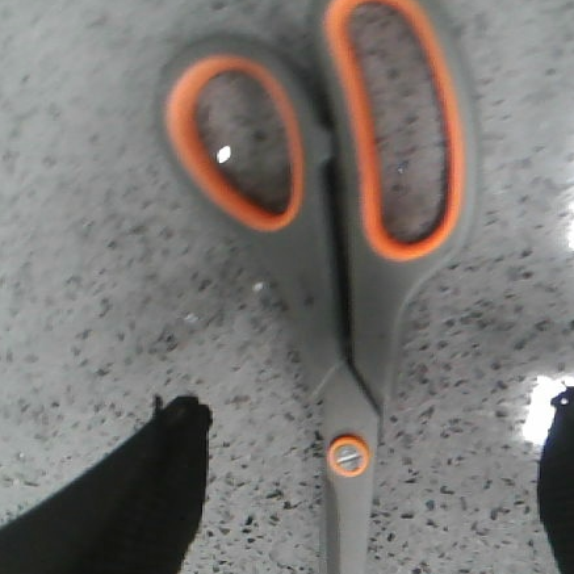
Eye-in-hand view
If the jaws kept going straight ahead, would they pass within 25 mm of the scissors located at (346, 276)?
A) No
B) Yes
B
